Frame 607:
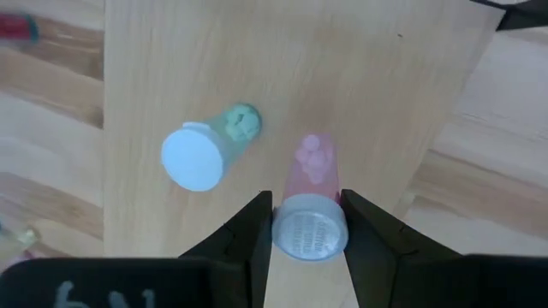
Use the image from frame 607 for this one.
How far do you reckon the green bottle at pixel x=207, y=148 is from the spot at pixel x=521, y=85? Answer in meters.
0.186 m
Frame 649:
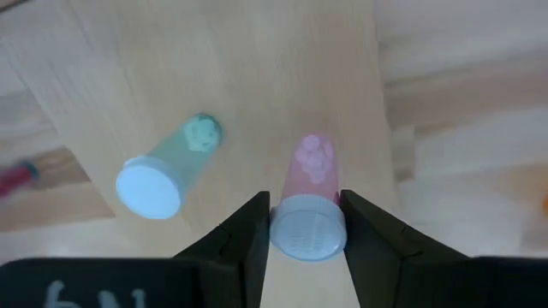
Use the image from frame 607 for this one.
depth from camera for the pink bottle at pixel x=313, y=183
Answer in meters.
0.100 m
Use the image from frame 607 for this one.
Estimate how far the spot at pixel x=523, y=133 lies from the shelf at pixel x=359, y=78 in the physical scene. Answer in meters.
0.119 m
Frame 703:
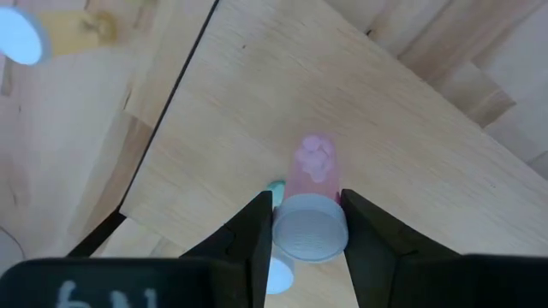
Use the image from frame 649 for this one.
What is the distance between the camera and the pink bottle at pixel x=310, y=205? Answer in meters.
0.087 m
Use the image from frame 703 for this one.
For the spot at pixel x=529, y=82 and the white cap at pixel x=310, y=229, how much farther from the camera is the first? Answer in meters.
0.079 m
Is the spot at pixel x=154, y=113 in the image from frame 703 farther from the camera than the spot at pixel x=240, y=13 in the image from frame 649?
Yes
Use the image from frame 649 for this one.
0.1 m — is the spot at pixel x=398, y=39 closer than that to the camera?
No
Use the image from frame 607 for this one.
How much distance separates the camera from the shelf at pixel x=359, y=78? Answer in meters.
0.142 m
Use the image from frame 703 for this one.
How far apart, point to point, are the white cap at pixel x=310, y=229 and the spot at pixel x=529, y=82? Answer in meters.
0.176 m
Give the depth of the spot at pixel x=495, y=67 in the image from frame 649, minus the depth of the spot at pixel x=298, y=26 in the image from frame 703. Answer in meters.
0.033 m
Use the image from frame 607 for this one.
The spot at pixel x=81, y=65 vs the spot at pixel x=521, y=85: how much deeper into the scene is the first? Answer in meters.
0.059 m
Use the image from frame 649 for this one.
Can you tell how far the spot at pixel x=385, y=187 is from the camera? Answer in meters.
0.167 m
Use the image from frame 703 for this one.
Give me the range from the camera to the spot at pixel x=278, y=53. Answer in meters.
0.141 m
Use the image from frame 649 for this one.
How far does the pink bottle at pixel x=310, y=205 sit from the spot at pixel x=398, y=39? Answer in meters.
0.132 m
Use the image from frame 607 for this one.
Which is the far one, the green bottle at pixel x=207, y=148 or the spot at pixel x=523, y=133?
The spot at pixel x=523, y=133
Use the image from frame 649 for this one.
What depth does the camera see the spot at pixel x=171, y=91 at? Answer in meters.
0.156 m
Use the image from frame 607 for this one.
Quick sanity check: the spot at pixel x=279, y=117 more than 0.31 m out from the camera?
No
